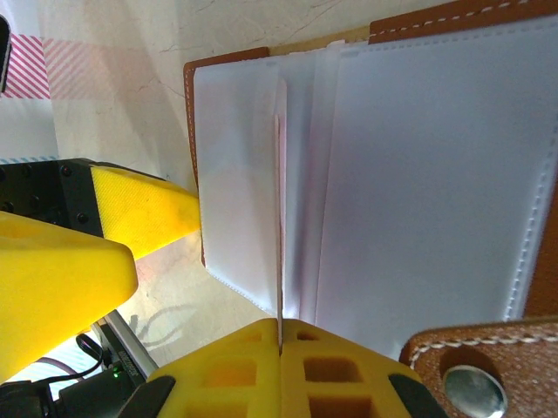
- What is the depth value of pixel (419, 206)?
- Pixel (419, 206) sits about 8.2 centimeters away.
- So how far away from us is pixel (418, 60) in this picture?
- Roughly 7.9 centimeters from the viewpoint.
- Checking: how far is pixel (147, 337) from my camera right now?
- Approximately 30.6 centimeters.
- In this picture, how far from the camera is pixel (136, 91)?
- About 22.9 centimeters from the camera.
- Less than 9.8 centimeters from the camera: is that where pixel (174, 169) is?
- No.
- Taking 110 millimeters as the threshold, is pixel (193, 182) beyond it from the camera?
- Yes.
